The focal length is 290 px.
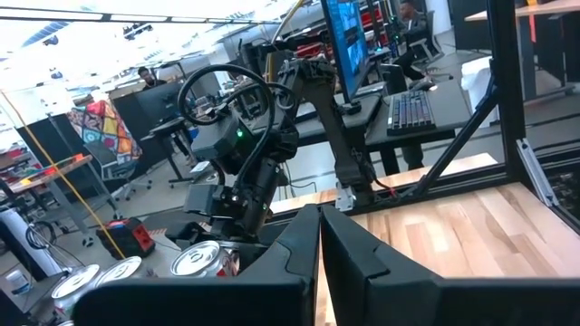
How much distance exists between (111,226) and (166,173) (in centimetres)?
241.6

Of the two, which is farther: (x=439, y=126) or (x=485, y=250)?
(x=439, y=126)

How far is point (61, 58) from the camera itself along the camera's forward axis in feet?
13.62

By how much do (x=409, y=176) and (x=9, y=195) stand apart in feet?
10.91

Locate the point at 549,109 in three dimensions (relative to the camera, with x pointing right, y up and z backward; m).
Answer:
(2.481, 0.545, -2.803)

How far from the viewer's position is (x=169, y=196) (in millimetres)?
4029

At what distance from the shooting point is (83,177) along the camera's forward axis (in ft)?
12.86

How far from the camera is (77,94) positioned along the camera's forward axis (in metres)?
4.34

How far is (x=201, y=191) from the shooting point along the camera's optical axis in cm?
33.1

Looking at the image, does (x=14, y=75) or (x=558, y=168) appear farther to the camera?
(x=14, y=75)

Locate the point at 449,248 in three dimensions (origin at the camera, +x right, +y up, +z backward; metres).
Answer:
(0.310, -0.164, -0.575)

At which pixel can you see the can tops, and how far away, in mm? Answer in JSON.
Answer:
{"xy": [200, 258], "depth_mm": 326}

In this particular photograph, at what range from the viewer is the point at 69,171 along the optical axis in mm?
3540

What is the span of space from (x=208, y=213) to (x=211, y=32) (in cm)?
495.5

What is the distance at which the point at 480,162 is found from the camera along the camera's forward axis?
2.584ft

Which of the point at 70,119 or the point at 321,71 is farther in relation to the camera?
the point at 70,119

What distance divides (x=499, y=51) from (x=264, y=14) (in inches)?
183.46

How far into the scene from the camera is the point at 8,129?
3.79 metres
